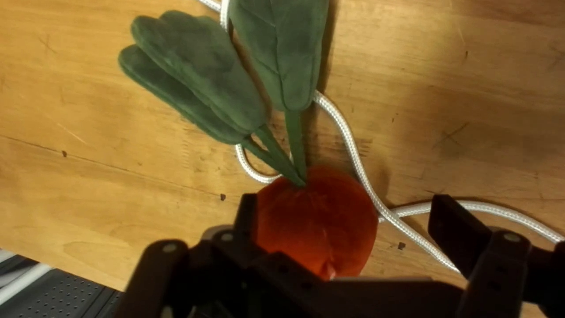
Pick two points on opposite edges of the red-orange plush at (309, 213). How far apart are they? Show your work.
Real span ≈ 6.9 cm
Edge pixels: (261, 189), (372, 245)
Span in pixels = √((372 − 261)² + (245 − 189)²) = 124 px
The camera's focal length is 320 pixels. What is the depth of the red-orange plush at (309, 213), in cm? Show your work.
Depth = focal length × real span ÷ span in pixels = 320 × 6.9 ÷ 124 = 17.8 cm
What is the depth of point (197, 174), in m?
0.258
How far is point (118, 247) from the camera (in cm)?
31.7
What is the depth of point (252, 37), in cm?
18.2
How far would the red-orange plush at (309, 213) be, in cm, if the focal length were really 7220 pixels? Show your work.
Depth = focal length × real span ÷ span in pixels = 7220 × 6.9 ÷ 124 = 401.8 cm
